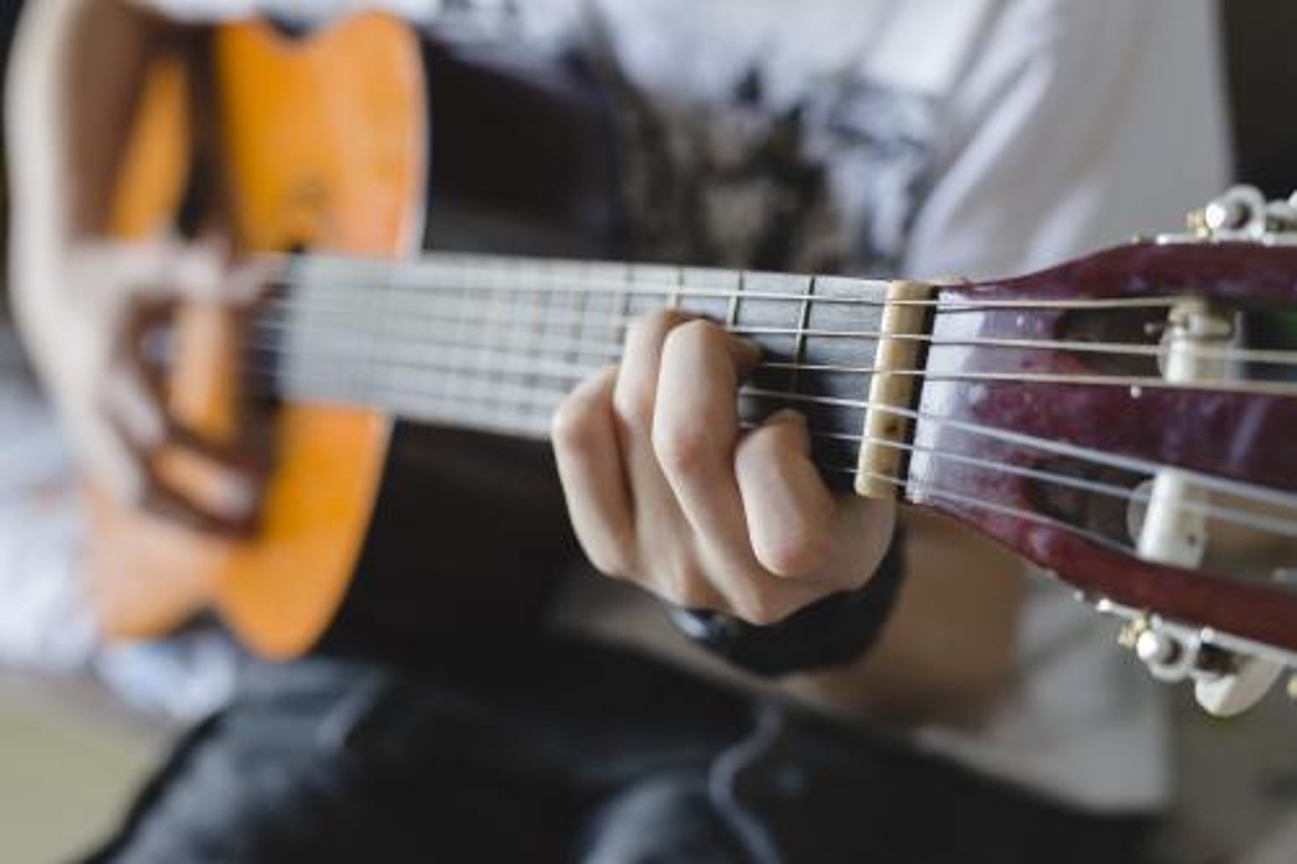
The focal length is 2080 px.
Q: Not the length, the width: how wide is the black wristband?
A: The real-world width of the black wristband is close to 2.2 centimetres.
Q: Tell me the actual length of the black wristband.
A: Judging from the image, the black wristband is about 7.8 centimetres long.
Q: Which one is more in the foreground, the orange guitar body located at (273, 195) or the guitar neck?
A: Between the orange guitar body located at (273, 195) and the guitar neck, the lens is nearest to the guitar neck.
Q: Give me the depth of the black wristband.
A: The black wristband is at a depth of 75.5 centimetres.
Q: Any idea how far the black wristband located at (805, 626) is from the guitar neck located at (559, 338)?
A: The distance separating the black wristband located at (805, 626) and the guitar neck located at (559, 338) is roughly 14.8 centimetres.
